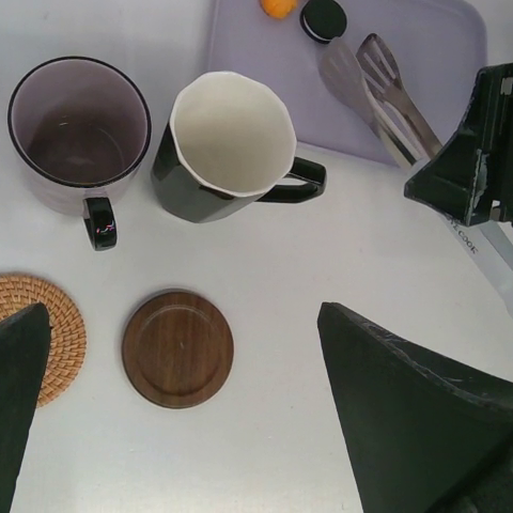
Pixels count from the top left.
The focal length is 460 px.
> If this photo were cut into a left photo and a right photo, which one, left or right, would the smooth dark wooden coaster seen at (179,342) mostly fit into?
(a) right
(b) left
b
> With the camera turning leftward, would whatever is at the centre of the current view leave the shot later or earlier than the smooth dark wooden coaster seen at (179,342)?
(a) earlier
(b) later
a
